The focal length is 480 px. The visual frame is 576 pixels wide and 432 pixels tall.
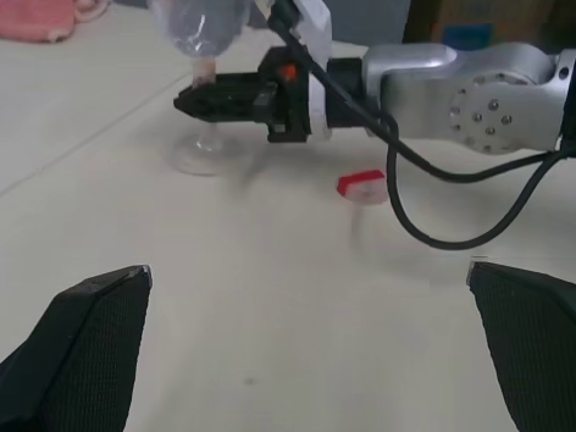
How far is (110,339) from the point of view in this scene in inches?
3.06

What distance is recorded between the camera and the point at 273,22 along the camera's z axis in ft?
0.954

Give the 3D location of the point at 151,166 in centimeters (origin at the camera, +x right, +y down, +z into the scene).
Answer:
(-10.7, -3.9, 37.6)

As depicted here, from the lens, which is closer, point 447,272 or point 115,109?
point 447,272

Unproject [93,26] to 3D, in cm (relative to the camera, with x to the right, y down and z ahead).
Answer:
(-26.1, -25.5, 64.6)

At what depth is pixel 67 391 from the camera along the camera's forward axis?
6.3cm

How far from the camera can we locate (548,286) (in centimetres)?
8.0

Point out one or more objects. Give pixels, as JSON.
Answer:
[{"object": "wine glass", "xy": [199, 17]}]

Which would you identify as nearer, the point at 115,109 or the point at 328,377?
the point at 328,377

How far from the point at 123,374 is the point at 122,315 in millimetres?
10

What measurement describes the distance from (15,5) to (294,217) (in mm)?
513

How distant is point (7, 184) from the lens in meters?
0.347

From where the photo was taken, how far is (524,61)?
28.7 centimetres

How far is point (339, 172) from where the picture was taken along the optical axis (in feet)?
1.269

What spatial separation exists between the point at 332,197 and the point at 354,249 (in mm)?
59

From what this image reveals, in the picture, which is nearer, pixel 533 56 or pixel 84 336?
pixel 84 336

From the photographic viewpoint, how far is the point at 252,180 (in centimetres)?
37.0

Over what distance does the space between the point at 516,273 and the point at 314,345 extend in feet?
0.567
